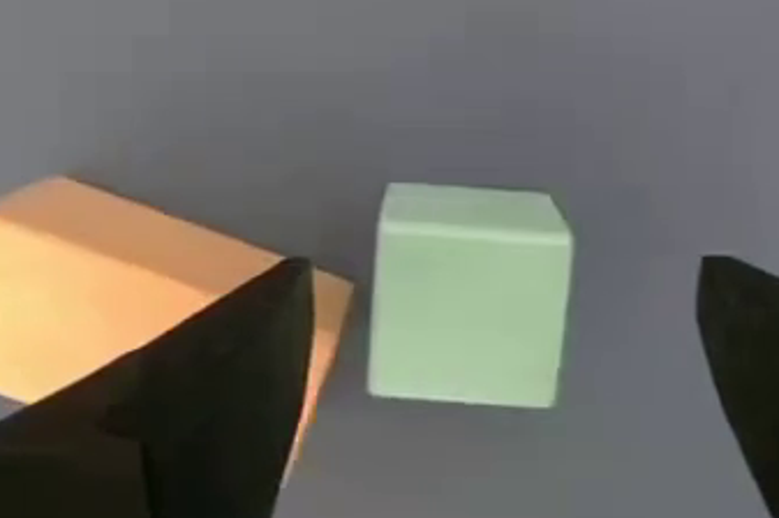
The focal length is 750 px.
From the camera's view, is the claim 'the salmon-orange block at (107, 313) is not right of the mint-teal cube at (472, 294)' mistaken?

no

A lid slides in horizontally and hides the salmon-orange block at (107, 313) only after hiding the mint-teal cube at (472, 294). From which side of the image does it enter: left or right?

right

